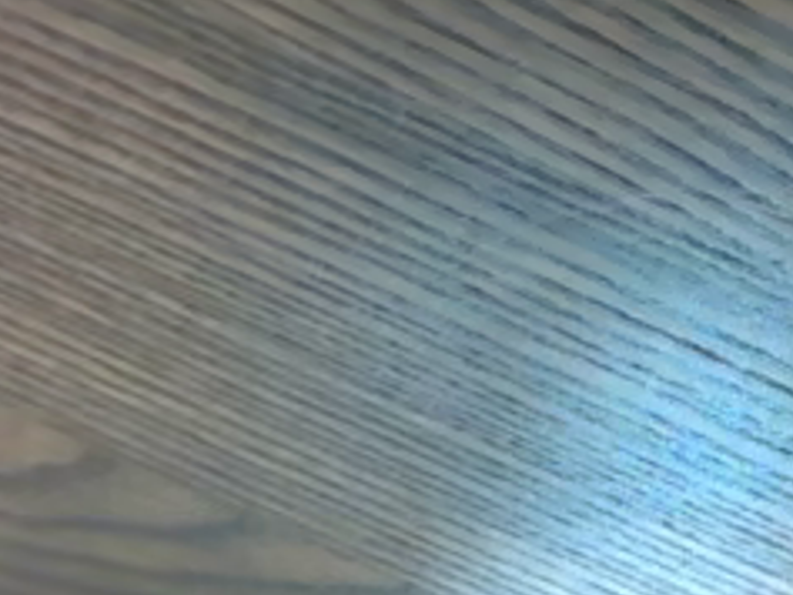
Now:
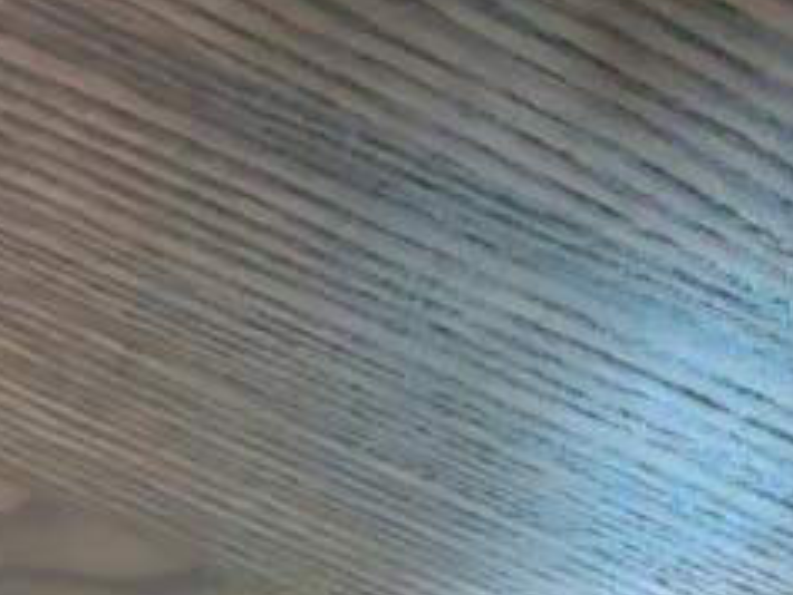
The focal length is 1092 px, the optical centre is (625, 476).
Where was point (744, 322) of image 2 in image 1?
[745, 282]
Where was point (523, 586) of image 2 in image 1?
[542, 530]
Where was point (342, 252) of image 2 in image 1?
[387, 219]
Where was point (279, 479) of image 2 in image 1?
[320, 431]
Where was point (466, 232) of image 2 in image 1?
[499, 201]
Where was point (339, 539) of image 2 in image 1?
[373, 487]
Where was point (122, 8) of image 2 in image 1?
out of view
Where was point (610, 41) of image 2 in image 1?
[631, 31]
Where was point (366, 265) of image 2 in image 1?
[408, 231]
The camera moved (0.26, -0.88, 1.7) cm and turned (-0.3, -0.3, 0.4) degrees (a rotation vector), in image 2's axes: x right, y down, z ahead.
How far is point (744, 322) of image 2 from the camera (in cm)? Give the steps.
Same point in image 1: (745, 282)
Lens distortion: small
With the camera's turn undone = (745, 282) rotated by (0.3, 0.3, -0.4) degrees = (750, 275)
Shift in y = 275 - 322 = -47 px
Pixels from centre = 275 - 476 = -201 px
Depth = (focal length * move down - pixels from centre * move ahead) / shift = (1092 * (-0.88) - (-201) * 1.7) / (-47) = (-960.96 - (-341.7)) / (-47) = -619.26 / (-47) = 13.2 cm
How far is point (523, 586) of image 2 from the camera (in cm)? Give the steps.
Same point in image 1: (542, 530)
Lens distortion: small
With the camera's turn undone = (542, 530) rotated by (0.3, 0.3, -0.4) degrees = (548, 525)
Shift in y = 525 - 586 = -61 px
Pixels from centre = 525 - 476 = 49 px
Depth = (focal length * move down - pixels from centre * move ahead) / shift = (1092 * (-0.88) - 49 * 1.7) / (-61) = (-960.96 - 83.3) / (-61) = -1044.26 / (-61) = 17.1 cm
